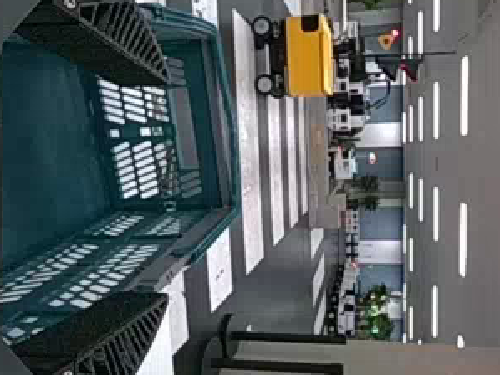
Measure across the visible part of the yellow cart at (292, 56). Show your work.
Real span ≈ 70.6 cm
Endpoints: (291, 18), (294, 96)
Span in pixels = sqrt((294 - 291)^2 + (96 - 18)^2) = 78 px
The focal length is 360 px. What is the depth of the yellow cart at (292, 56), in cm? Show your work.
Distance = focal length * real span / span in pixels = 360 * 70.6 / 78 = 325.8 cm
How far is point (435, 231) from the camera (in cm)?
823.0
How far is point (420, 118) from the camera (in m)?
10.122
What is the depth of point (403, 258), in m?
13.528
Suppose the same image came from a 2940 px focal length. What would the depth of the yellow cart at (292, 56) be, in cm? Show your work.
Distance = focal length * real span / span in pixels = 2940 * 70.6 / 78 = 2661.1 cm
